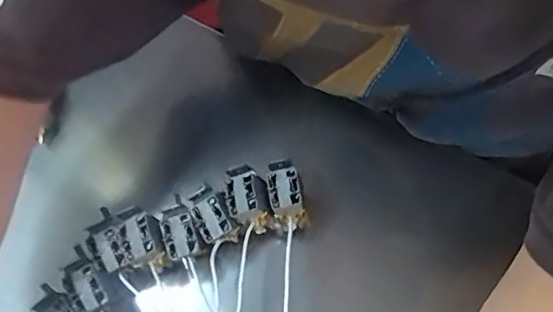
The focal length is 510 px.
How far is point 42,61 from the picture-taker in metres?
0.274

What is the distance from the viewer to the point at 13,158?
0.978 feet

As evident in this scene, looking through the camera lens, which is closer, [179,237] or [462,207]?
[179,237]

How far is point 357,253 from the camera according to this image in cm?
46.9

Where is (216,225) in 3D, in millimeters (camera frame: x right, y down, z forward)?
(-43, 50, 366)

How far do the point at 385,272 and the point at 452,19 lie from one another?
0.862 feet

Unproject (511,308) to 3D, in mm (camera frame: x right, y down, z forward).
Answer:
(157, 102, 339)

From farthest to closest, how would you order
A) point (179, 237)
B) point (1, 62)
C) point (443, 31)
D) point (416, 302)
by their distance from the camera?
point (416, 302) > point (179, 237) > point (443, 31) > point (1, 62)

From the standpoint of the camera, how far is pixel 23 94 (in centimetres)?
27.8

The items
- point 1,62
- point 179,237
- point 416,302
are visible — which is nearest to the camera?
point 1,62

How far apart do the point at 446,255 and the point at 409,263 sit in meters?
0.035

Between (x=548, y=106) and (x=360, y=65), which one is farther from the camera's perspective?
(x=360, y=65)

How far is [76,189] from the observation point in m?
0.451

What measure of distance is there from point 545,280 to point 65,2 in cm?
33.6

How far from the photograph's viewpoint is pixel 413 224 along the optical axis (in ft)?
1.562

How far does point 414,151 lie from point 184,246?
0.787 feet

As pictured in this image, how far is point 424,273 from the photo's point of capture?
46.5 centimetres

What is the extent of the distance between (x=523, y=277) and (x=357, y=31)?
7.86 inches

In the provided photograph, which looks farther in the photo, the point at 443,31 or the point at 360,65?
the point at 360,65

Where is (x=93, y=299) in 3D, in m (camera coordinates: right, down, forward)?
(-0.127, 0.099, 0.351)

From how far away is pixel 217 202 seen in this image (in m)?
0.366

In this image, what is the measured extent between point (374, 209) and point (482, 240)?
10.2 cm

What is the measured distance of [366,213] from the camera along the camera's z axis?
0.476 metres
